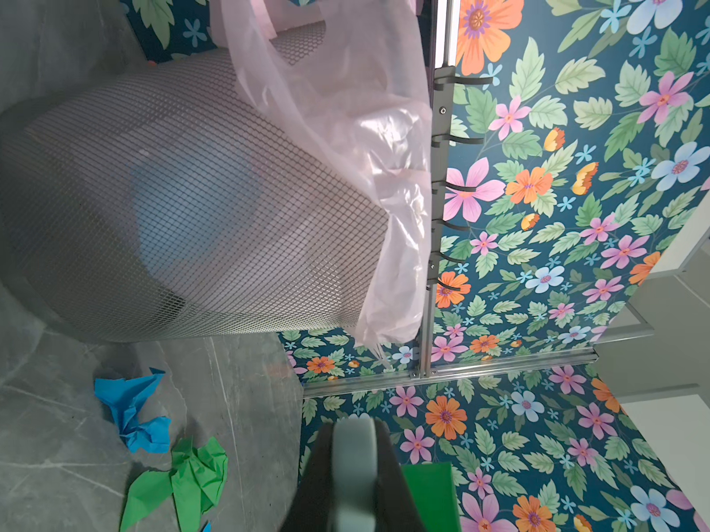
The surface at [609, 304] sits 31.7 in from the camera.
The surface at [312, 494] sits 2.6 in from the camera.
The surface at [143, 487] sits 11.3 in from the camera.
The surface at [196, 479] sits 13.2 in from the camera.
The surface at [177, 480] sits 12.9 in from the camera.
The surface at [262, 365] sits 24.7 in from the camera.
